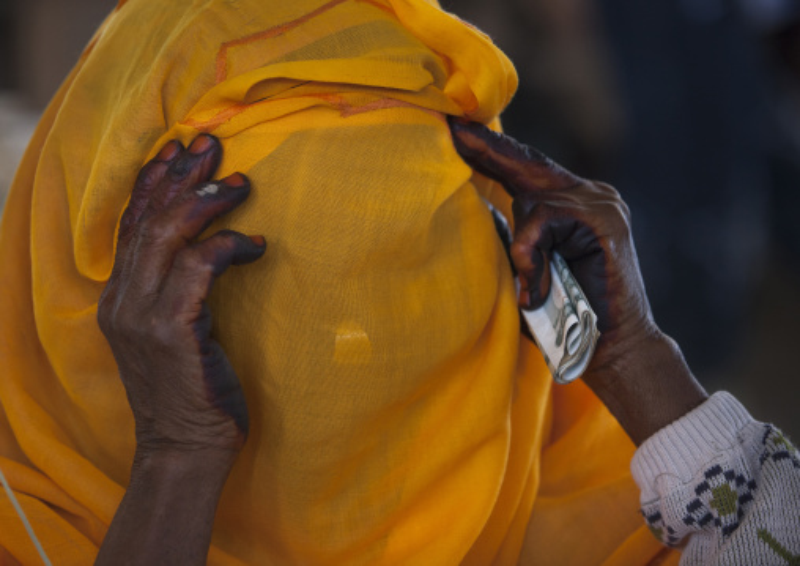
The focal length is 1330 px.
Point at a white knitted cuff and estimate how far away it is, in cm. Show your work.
Pixel: (690, 443)
Endpoints: (637, 481), (744, 407)
Apparent size = sqrt((744 - 637)^2 + (481 - 407)^2) = 130 px
Real size ≈ 7.4 cm
Depth = focal length * real size / apparent size = 1330 * 7.4 / 130 = 75.7 cm
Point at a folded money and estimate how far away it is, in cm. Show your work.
Pixel: (564, 325)
Endpoints: (556, 253), (569, 382)
Apparent size = sqrt((569 - 556)^2 + (382 - 253)^2) = 130 px
Real size ≈ 7.2 cm
Depth = focal length * real size / apparent size = 1330 * 7.2 / 130 = 73.7 cm
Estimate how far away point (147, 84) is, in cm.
70.1
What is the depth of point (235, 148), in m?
0.70
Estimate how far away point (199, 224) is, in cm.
67.6
